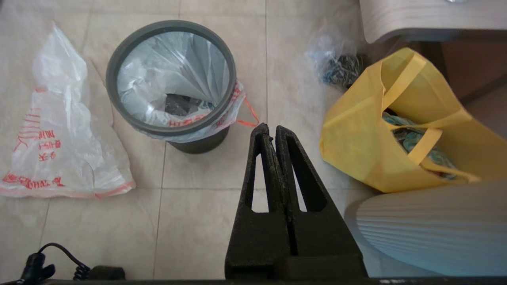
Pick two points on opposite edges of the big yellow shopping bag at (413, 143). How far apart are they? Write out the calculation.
True size ≈ 25.8 cm
Endpoints: (371, 185), (458, 101)
Size in the image = √((458 − 371)² + (185 − 101)²) = 121 px
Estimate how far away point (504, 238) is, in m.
0.277
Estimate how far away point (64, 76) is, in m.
0.629
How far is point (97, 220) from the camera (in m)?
0.706
